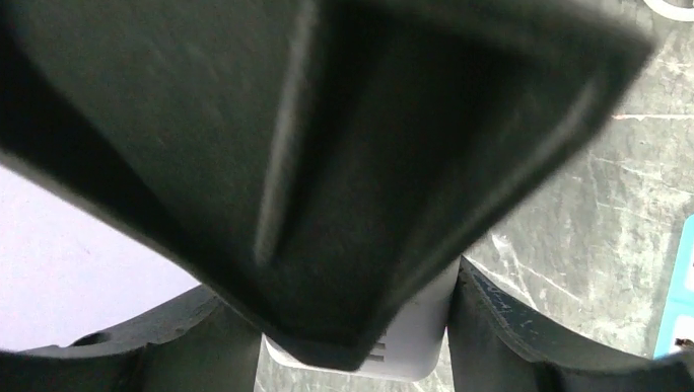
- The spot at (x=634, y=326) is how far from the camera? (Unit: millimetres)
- 291 mm
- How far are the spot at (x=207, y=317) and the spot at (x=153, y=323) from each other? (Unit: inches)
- 0.4 in
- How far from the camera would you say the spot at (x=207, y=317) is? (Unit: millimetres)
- 91 mm
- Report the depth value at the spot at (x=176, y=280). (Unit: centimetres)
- 65.6 cm
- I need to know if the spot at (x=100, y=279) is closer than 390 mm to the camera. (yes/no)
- No
